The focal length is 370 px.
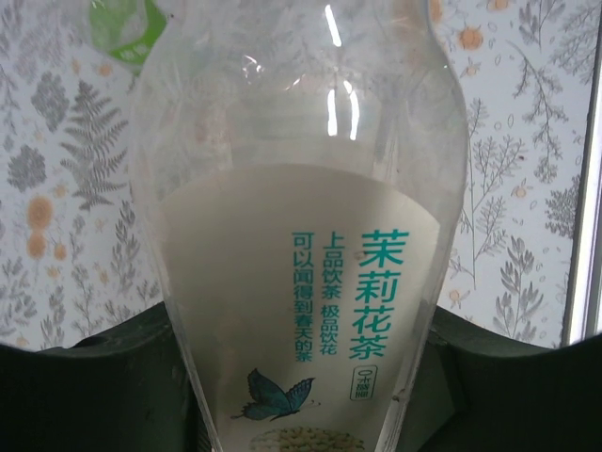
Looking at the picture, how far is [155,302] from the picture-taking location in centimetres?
41.0

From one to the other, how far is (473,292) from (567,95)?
0.187 metres

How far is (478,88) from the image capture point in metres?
0.331

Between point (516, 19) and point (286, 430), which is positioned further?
point (516, 19)

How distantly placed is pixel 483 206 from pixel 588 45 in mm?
159

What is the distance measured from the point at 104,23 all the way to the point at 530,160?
14.87 inches

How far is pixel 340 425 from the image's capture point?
75 mm

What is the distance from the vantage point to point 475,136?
33.1 cm

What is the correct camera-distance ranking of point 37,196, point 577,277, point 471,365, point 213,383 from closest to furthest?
1. point 471,365
2. point 213,383
3. point 577,277
4. point 37,196

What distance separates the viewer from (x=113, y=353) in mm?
62

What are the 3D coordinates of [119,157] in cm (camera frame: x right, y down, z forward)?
(-20.6, -8.0, 42.5)

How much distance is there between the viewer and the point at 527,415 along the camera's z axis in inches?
1.86

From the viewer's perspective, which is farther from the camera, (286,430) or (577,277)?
(577,277)

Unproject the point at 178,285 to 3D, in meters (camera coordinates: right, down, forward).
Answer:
(-0.022, 0.011, 0.067)

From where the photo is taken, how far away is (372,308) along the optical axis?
6.2 centimetres

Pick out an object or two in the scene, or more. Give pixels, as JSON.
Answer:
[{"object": "clear bottle", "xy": [301, 235]}]

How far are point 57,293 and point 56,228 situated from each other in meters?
0.079

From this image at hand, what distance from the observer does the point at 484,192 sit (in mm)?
328
